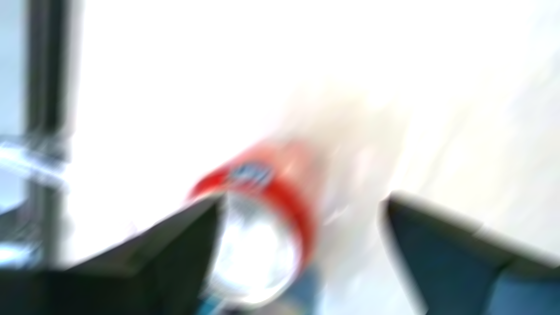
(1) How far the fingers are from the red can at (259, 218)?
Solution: 2.0 cm.
